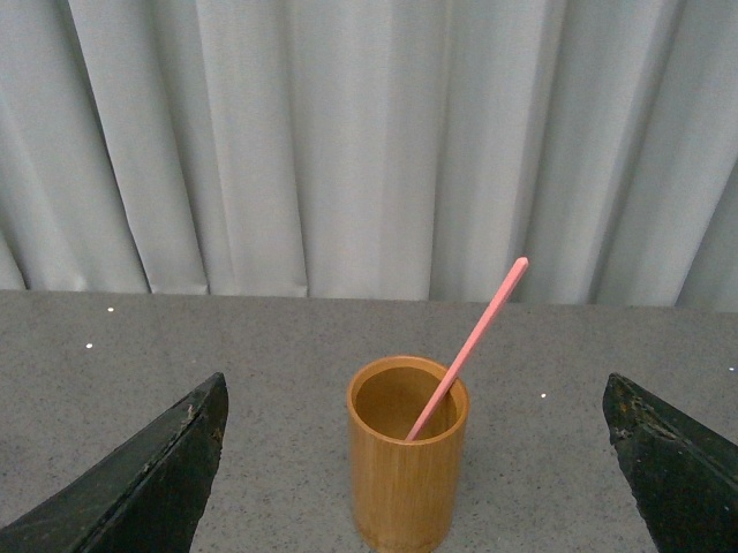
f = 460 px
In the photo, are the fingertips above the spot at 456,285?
no

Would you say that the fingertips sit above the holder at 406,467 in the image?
yes

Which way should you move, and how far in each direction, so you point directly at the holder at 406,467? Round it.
1 cm right, 17 cm down

